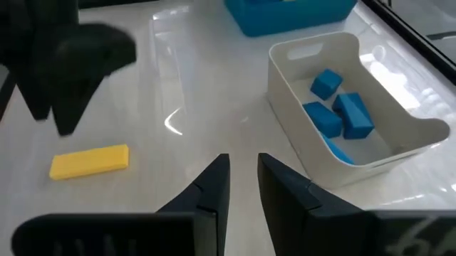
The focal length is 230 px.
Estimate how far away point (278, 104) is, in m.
0.315
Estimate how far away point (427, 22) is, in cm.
190.0
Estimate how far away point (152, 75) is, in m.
0.393
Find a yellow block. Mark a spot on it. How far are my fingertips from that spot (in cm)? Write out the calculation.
Where the fingertips would meet: pixel (248, 166), depth ≈ 10.9 cm
Yellow block: pixel (94, 161), depth ≈ 28.4 cm
Ahead = object depth - fingertip depth = 28.4 - 10.9 = 17.5 cm
Right of the fingertips ≈ -17.2 cm
Down from the fingertips ≈ 2.4 cm
Straight-line distance = √(ahead² + right² + down²) = √(17.5² + (-17.2)² + 2.4²) = 24.7 cm
